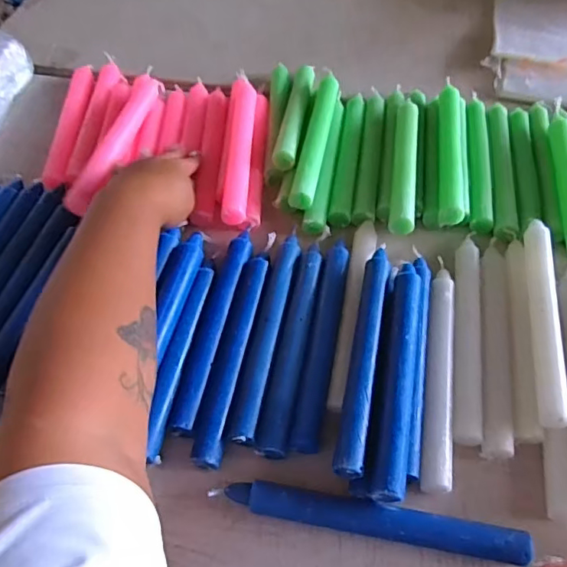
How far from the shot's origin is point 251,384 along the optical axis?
0.40 meters

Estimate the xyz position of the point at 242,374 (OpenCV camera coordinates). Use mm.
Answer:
(-32, 73, 404)

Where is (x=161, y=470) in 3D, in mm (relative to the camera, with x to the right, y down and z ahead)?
(-90, 139, 371)

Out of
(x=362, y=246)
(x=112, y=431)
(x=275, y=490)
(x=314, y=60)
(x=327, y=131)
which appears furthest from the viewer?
(x=314, y=60)

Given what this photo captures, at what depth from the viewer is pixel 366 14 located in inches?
31.44

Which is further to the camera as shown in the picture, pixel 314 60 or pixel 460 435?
pixel 314 60

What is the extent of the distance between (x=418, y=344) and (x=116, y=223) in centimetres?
24.5

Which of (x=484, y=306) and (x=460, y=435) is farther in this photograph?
(x=484, y=306)

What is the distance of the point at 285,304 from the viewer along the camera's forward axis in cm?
44.4

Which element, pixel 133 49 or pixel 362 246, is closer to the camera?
pixel 362 246

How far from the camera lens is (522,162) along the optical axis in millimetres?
552

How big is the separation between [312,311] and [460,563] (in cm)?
22.0

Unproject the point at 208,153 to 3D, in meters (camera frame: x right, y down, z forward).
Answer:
(-0.080, -0.138, 0.571)

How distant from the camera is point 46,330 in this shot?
298 millimetres

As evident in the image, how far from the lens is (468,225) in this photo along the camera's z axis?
1.658ft

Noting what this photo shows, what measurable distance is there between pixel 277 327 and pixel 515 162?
0.33 m

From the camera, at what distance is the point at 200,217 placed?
52.6cm

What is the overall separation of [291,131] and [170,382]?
0.30 metres

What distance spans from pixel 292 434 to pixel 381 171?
30.3 centimetres

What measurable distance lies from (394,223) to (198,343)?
0.21m

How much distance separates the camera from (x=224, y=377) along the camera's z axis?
0.40 meters

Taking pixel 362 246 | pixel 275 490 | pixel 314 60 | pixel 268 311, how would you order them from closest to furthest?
1. pixel 275 490
2. pixel 268 311
3. pixel 362 246
4. pixel 314 60

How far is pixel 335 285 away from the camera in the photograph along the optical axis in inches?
17.93
